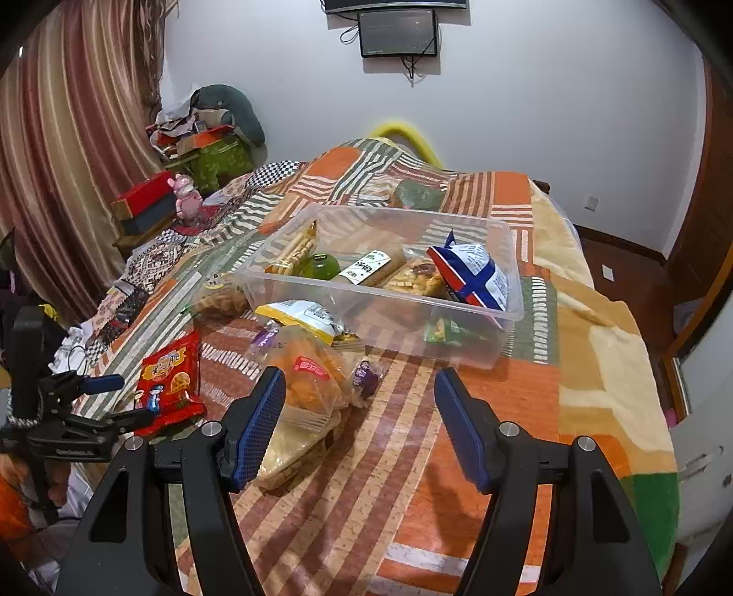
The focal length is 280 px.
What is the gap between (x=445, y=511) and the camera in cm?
13.6

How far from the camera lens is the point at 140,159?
1.216 metres

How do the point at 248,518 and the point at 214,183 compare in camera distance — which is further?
the point at 214,183

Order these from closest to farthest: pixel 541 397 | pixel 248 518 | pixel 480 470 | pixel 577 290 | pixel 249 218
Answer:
pixel 480 470 → pixel 248 518 → pixel 541 397 → pixel 577 290 → pixel 249 218

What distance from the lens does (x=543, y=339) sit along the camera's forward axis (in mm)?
237

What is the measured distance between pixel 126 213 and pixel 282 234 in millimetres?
1016

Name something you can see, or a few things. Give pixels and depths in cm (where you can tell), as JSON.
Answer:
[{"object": "white label", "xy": [374, 266], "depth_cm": 30.0}, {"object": "clear plastic box", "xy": [506, 316]}]

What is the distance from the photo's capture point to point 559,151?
1117mm

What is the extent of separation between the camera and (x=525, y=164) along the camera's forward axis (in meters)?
1.262

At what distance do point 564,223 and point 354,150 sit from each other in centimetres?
63.6

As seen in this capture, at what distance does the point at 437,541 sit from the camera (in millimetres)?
119

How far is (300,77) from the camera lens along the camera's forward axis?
1229mm

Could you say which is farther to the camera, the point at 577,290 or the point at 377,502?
the point at 577,290

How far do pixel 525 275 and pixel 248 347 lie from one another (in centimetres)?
32.9

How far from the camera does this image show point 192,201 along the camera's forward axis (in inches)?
38.14

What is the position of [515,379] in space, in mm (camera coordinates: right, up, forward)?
(138, -66, 216)

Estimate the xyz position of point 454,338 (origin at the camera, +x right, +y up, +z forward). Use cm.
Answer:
(7.8, -2.7, 22.0)
